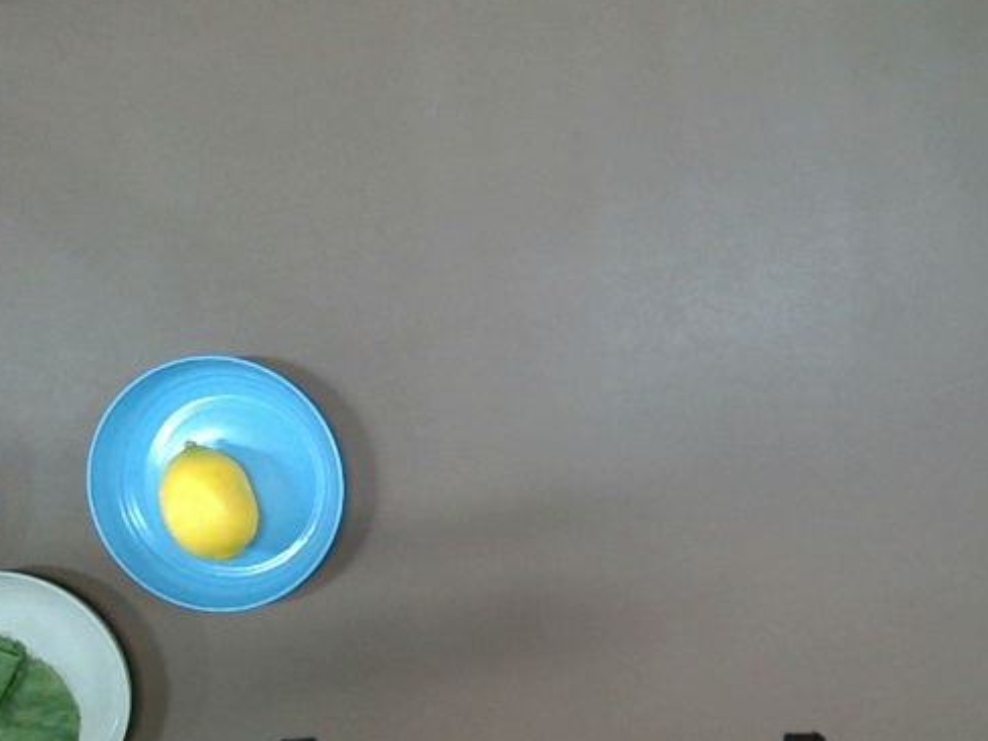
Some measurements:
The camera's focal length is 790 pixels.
For someone looking through this camera's viewfinder, is the blue plate at <229, 405> on their left or right? Answer in JSON.
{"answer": "left"}
Turning the picture 90 degrees anticlockwise into portrait, which half would hold the lemon, the bottom or top? Answer in JSON.
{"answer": "bottom"}
If the camera turned toward the lemon and badly overshot, from which edge of the view would the lemon leave, left or right? Answer in JSON.
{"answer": "right"}
Could the robot's hand more easily wrap fully around the blue plate at <229, 405> than around the lemon? Answer in JSON.
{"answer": "no"}
When grasped by the same hand, would the lemon stick out less far from the fingers than the blue plate at <229, 405>? Answer in JSON.
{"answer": "yes"}
